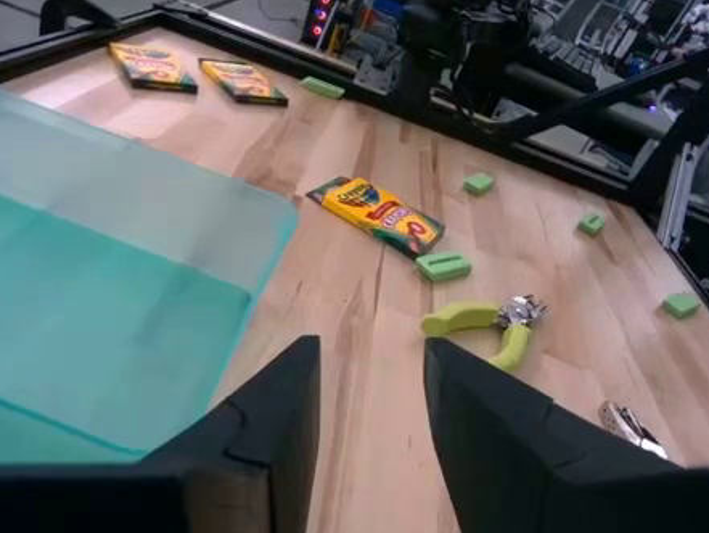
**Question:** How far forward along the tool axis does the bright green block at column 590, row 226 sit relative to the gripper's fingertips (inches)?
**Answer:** Around 14.0 in to go.

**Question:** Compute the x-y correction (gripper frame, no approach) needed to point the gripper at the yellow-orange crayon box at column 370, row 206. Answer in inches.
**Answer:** Go 0.8 in to the right and 1.2 in down.

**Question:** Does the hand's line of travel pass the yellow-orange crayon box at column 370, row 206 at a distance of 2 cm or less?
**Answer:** No.

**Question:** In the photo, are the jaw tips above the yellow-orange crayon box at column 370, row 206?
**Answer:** No.

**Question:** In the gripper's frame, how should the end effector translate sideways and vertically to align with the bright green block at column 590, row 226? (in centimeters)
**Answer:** The in-plane displacement from the gripper axis to the bright green block at column 590, row 226 amounts to 22.7 cm to the right and 7.0 cm down.

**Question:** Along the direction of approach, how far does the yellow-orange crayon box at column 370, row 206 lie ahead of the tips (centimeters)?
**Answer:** Roughly 25.9 cm.

